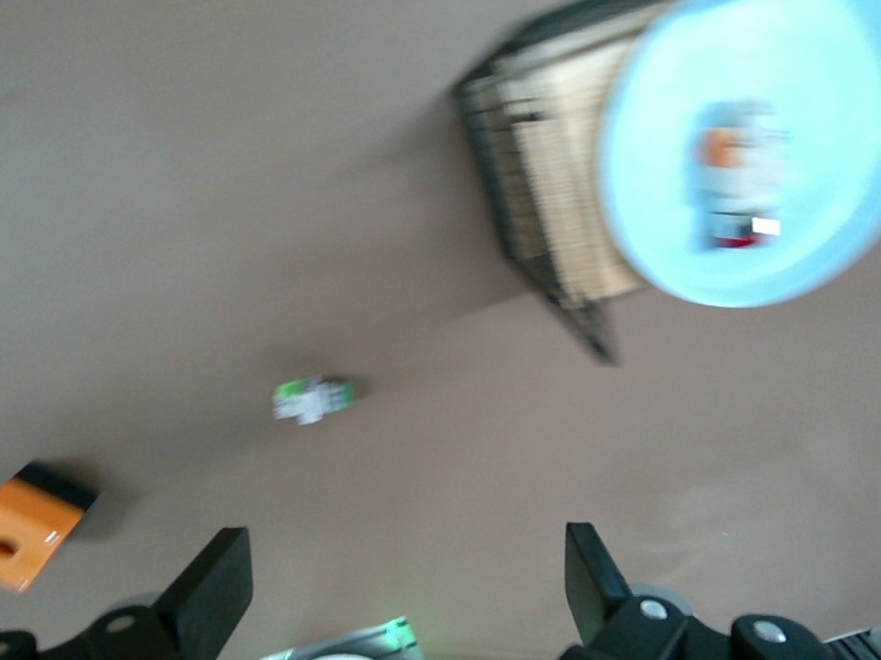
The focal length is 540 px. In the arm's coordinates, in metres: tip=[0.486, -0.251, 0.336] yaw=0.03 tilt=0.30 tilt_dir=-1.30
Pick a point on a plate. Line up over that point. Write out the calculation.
Plate: pixel (800, 55)
Going straight down, the gripper lands at: (403, 265)
Gap right in the image ~ 0.230 m
Gap up in the image ~ 0.150 m
Image right, in the arm's axes = (cos(yaw), sin(yaw)) = (cos(0.03), sin(0.03)) = (1.000, 0.030)
Image up, in the arm's axes = (-sin(yaw), cos(yaw)) = (-0.030, 1.000)
Move = gap right * image right + gap up * image up = 0.230 * (1.000, 0.030) + 0.150 * (-0.030, 1.000) = (0.226, 0.157) m
Target = tip + move = (0.486, -0.251) + (0.226, 0.157) = (0.712, -0.094) m
Distance to move = sqrt(0.226**2 + 0.157**2) = 0.275 m
Lined up before moving (within 0.02 m)? 0.275 >= 0.02, so no
